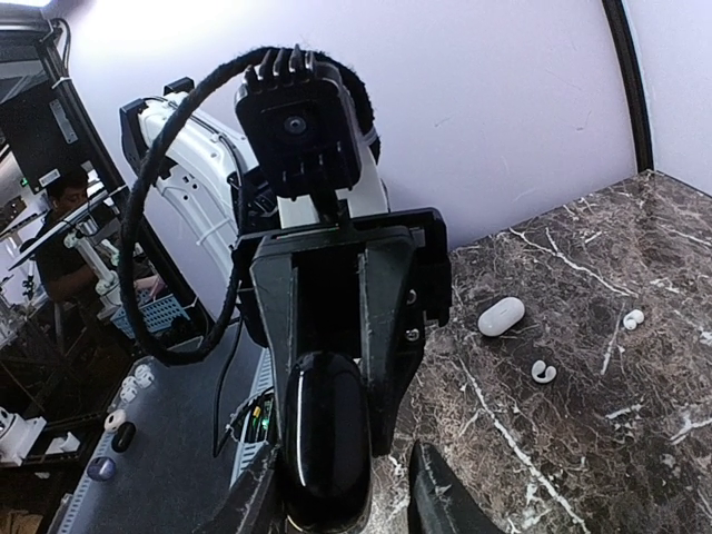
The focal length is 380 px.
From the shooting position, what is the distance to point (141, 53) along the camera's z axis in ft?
1.74

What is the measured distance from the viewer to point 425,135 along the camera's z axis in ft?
2.06

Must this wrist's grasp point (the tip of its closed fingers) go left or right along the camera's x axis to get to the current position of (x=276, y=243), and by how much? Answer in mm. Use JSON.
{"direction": "left", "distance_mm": 31}

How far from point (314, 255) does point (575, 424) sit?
1.032ft

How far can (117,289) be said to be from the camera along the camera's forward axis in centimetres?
116.9

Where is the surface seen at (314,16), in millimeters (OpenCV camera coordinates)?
(-50, -410, 528)

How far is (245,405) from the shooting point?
532 millimetres

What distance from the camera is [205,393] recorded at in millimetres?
601

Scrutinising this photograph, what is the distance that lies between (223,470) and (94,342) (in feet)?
11.58

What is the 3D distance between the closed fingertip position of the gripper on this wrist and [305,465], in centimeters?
1.3

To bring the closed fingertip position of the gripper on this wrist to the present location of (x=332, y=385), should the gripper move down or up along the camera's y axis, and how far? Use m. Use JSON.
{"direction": "up", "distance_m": 0.019}

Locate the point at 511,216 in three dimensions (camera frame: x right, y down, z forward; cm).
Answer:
(32.5, -10.1, 69.6)

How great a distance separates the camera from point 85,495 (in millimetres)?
467

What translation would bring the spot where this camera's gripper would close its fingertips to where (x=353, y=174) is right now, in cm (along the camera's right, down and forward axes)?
(0.2, -8.6, 4.2)

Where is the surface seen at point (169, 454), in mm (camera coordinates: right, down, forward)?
(-268, 285, 494)

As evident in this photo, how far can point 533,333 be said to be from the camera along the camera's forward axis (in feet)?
1.39

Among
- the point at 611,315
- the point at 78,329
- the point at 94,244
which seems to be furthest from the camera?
the point at 78,329

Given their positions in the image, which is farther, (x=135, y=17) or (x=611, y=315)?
(x=135, y=17)

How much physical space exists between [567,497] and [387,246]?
11.17 inches

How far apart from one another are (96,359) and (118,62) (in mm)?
3235

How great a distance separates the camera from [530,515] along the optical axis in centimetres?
25.1

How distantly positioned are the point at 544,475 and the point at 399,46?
62.6 centimetres

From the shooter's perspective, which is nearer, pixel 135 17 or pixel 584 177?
pixel 135 17

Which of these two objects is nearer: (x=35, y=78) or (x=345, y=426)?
(x=345, y=426)

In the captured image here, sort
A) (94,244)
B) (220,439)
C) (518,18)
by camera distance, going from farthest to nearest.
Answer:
(94,244), (518,18), (220,439)

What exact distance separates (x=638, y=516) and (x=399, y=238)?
303mm

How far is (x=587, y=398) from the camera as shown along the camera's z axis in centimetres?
31.5
